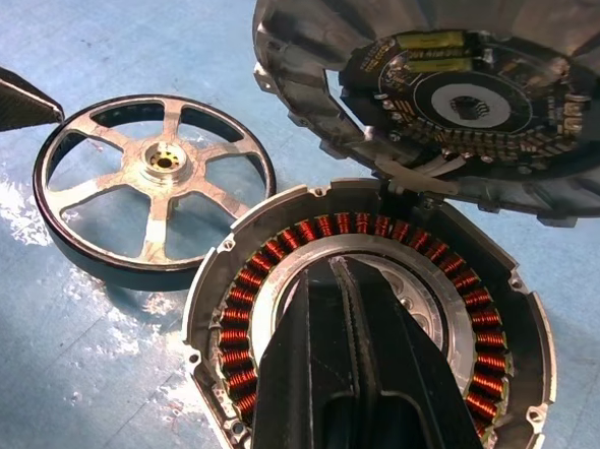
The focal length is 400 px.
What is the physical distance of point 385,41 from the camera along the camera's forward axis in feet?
0.246

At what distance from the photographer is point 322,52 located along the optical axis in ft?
0.259

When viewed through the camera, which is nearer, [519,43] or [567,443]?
[519,43]

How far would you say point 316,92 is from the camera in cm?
9.6

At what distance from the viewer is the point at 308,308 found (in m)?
0.073

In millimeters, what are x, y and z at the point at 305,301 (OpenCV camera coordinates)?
(1, 14, 76)

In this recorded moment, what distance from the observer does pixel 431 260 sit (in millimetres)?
125

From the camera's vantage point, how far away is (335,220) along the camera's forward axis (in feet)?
0.442

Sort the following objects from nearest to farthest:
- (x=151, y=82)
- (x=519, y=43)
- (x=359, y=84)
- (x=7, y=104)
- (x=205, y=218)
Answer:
1. (x=519, y=43)
2. (x=359, y=84)
3. (x=7, y=104)
4. (x=205, y=218)
5. (x=151, y=82)

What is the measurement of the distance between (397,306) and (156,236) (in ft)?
0.294

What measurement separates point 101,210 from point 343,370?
0.146 m

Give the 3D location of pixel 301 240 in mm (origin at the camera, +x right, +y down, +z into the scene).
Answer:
(1, 5, 131)

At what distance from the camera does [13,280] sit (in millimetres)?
153

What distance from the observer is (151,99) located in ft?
0.558

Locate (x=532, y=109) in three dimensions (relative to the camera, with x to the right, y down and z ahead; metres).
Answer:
(0.045, -0.022, 0.078)

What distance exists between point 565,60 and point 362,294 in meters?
0.051

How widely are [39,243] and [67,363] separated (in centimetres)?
5.6

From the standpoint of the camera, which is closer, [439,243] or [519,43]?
[519,43]

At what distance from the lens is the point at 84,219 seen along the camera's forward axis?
0.169m

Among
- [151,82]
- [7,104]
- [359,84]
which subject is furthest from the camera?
[151,82]

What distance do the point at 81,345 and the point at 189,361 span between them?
0.201 ft

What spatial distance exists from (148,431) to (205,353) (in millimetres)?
40

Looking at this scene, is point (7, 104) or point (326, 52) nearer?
point (326, 52)
